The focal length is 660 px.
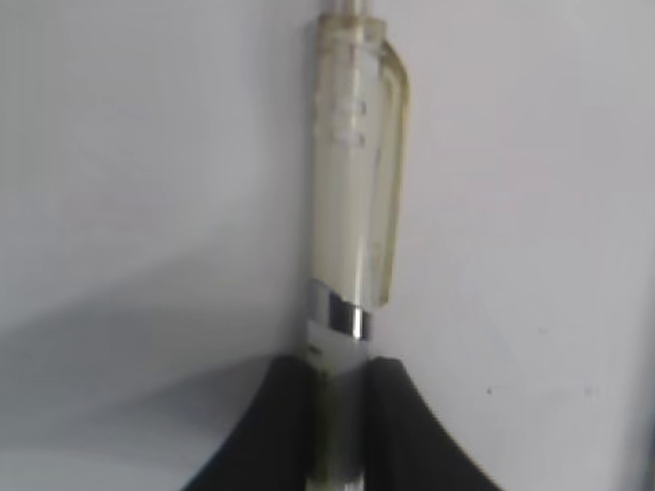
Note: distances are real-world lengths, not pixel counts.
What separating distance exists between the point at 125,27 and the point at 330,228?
44 millimetres

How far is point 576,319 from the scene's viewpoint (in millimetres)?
128

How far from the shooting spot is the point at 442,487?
0.257ft

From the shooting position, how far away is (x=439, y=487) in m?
0.078

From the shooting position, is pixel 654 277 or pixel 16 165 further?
pixel 654 277

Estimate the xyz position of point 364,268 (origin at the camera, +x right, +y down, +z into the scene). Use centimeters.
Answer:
(0.6, 0.4, 11.2)

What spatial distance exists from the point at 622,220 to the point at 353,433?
0.063 meters

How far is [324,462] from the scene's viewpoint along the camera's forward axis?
11.6 centimetres

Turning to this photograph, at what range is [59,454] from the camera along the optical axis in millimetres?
116

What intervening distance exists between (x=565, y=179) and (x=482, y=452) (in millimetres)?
56

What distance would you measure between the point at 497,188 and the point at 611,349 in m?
0.042

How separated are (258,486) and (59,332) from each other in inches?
1.99

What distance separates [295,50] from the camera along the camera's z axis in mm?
106

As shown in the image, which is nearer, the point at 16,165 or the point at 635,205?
the point at 16,165

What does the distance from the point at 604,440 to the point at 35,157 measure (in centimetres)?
12.0

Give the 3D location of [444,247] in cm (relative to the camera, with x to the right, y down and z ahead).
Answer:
(2.1, 0.0, 11.9)

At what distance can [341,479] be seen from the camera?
0.382 feet

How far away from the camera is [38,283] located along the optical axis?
108mm

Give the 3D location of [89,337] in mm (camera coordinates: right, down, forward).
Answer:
(-40, 15, 112)

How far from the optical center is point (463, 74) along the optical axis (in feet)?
0.366

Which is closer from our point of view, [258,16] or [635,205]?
[258,16]
